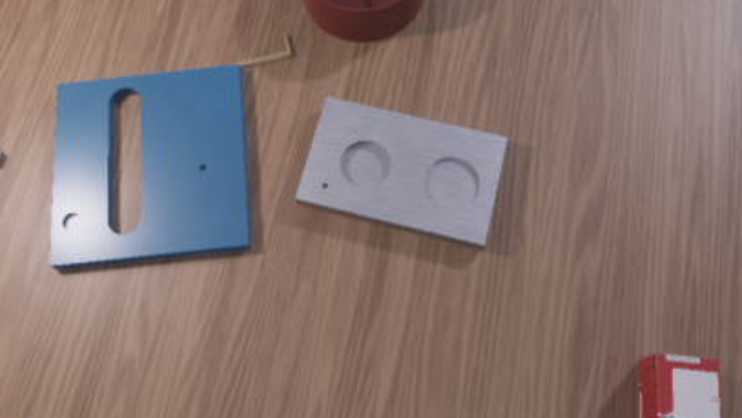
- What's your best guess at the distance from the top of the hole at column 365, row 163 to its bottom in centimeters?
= 0.7
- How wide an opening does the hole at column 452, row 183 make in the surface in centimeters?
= 4.5
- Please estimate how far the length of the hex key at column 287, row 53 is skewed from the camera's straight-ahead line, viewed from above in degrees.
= 80
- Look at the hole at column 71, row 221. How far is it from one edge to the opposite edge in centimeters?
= 1.6
